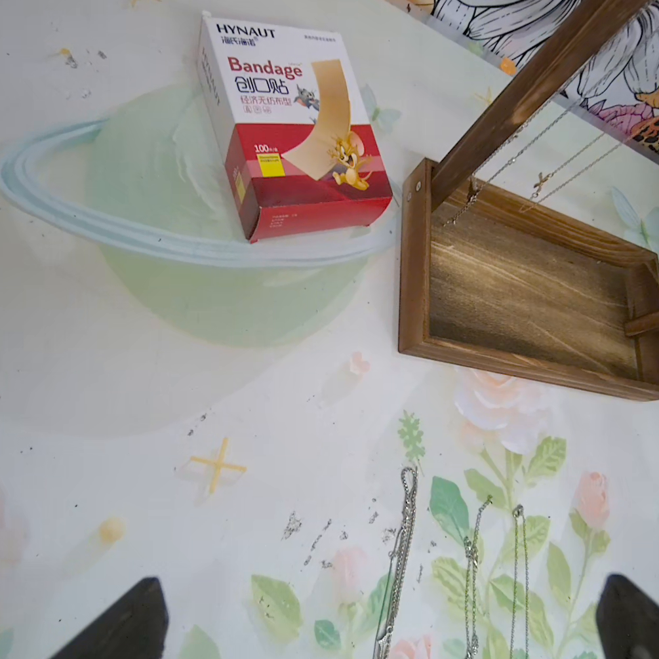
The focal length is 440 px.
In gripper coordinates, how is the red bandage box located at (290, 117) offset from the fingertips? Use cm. 6.7 centimetres left; 8.7 centimetres up; 27.9 centimetres forward
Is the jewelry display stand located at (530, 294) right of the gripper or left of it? right
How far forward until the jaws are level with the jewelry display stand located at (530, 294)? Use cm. 34.7 centimetres
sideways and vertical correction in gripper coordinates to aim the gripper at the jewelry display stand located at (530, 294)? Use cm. 13.9 centimetres right; 5.8 centimetres down
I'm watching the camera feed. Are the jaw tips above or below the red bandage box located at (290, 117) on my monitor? below
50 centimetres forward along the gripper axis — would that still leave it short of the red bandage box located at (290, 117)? no
